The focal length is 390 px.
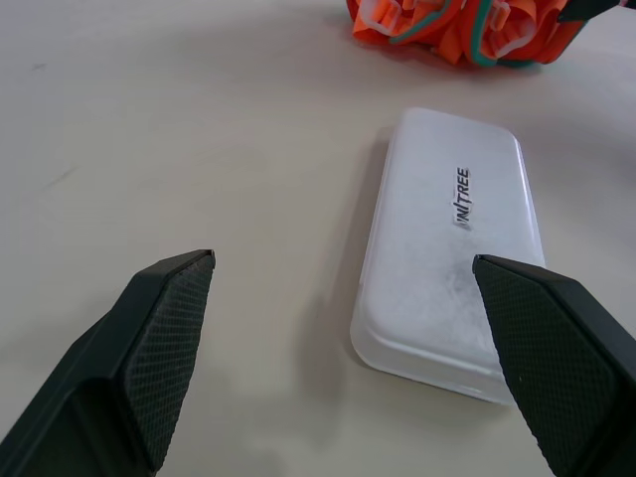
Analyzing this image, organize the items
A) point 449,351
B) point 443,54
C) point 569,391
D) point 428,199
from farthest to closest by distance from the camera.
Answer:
point 443,54, point 428,199, point 449,351, point 569,391

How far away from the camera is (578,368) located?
63 millimetres

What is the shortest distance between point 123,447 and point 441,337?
96 mm

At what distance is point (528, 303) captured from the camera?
79 millimetres

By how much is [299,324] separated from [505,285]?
0.292ft

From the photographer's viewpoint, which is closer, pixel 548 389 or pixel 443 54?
pixel 548 389

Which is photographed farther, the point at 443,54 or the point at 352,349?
the point at 443,54

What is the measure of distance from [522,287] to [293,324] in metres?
0.096

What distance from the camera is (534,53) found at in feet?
1.119

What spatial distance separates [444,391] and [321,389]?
45 mm

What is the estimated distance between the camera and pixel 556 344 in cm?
6.9

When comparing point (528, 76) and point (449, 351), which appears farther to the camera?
point (528, 76)

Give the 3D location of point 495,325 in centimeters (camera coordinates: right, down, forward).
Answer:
(4.2, 2.0, 9.2)

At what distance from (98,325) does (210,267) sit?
0.123 ft

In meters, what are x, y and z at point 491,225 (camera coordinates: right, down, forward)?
(0.074, -0.007, 0.168)

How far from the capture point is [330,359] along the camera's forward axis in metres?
0.150

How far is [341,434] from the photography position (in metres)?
0.133

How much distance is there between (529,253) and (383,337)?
0.076m

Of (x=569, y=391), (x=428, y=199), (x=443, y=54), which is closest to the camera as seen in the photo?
(x=569, y=391)

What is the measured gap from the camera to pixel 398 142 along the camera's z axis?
0.205 metres

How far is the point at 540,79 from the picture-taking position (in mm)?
348

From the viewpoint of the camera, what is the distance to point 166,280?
0.245ft

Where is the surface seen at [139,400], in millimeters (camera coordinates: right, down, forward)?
(-28, 25, 61)
